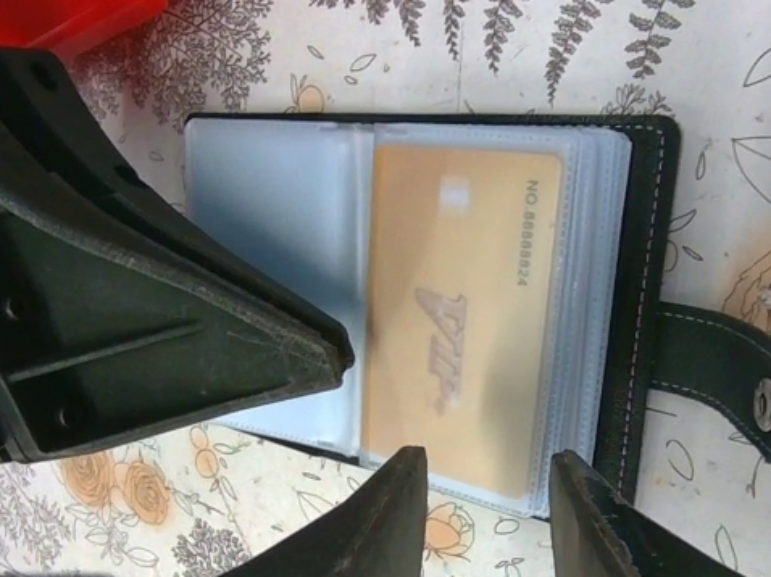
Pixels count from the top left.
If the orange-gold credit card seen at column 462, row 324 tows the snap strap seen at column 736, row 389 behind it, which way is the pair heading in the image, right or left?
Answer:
Left.
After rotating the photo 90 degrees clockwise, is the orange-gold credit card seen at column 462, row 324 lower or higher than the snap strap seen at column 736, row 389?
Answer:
Higher.
